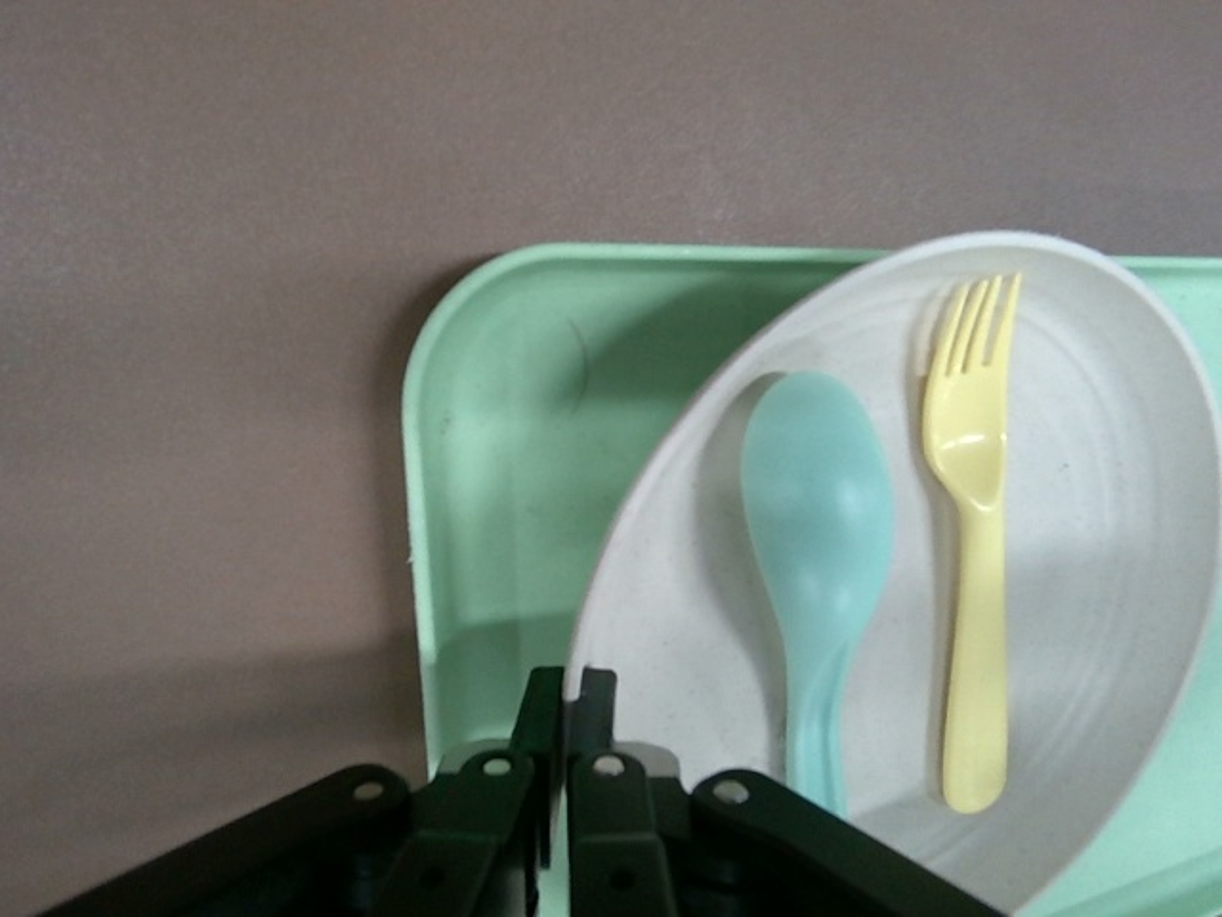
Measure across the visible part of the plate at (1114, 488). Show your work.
Actual size ≈ 12.9 cm
Opposite edges: (842, 744), (1044, 237)
Size in pixels = sqrt((1044 - 842)^2 + (744 - 237)^2) = 546 px
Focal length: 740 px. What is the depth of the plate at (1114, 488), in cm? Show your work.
Depth = focal length * actual size / size in pixels = 740 * 12.9 / 546 = 17.5 cm
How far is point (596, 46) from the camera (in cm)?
14.9
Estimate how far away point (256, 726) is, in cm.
15.5
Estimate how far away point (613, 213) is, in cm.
15.8
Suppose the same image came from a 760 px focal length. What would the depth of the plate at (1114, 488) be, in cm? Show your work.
Depth = focal length * actual size / size in pixels = 760 * 12.9 / 546 = 18.0 cm
